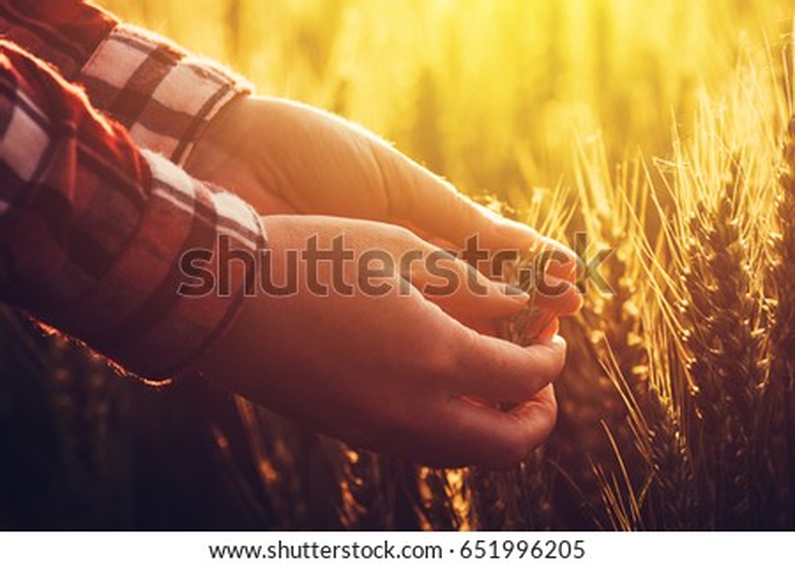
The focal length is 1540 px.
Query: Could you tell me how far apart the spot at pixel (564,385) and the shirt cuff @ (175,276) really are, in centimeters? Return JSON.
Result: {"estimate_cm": 35.1}
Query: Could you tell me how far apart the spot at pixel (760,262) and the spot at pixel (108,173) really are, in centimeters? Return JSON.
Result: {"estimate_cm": 36.0}
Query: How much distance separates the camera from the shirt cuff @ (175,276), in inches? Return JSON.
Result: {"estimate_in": 28.8}
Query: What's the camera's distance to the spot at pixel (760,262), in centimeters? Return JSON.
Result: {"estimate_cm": 84.7}
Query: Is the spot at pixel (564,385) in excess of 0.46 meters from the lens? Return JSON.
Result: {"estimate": true}
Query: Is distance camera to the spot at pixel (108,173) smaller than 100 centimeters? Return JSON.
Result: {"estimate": true}
